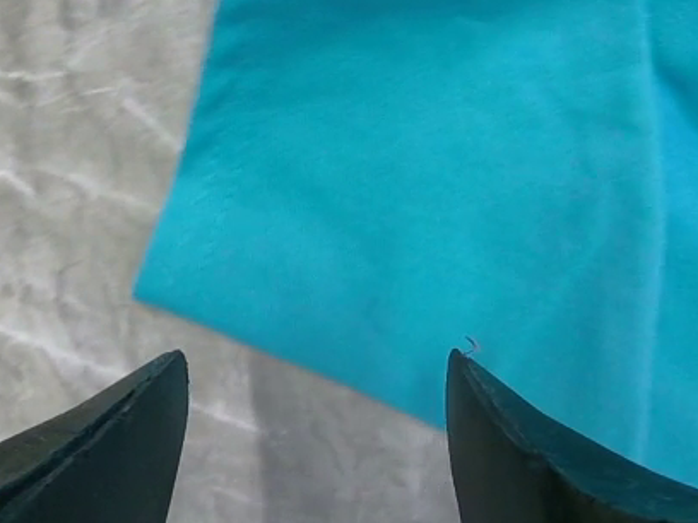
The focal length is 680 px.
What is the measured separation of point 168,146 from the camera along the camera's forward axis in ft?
0.570

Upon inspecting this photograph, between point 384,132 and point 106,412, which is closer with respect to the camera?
point 106,412

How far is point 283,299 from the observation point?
0.181m

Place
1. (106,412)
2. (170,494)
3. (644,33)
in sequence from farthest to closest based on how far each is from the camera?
(644,33) > (170,494) > (106,412)

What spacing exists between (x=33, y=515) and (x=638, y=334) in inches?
5.91

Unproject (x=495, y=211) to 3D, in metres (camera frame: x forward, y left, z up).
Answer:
(0.170, -0.036, 0.013)

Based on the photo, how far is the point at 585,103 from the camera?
0.160m

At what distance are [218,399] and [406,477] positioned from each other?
0.059m

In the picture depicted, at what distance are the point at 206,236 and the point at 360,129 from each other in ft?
0.161

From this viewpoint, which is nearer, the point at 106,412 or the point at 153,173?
the point at 106,412

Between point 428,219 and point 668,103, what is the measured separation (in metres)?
0.062

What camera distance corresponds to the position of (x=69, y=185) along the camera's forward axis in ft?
0.586

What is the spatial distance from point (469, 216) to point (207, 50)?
76 mm

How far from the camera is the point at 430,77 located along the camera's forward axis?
0.530 feet

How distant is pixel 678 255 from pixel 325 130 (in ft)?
0.305

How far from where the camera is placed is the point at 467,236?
172mm

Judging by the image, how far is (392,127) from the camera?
0.544 ft

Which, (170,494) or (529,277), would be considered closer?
(170,494)

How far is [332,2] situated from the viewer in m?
0.154

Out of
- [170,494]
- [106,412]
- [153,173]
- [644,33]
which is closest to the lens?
[106,412]

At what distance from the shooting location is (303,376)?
7.41 inches

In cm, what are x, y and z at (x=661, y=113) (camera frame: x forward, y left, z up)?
(15.9, -7.3, 3.5)

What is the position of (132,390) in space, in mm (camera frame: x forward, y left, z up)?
(116, 38, -23)
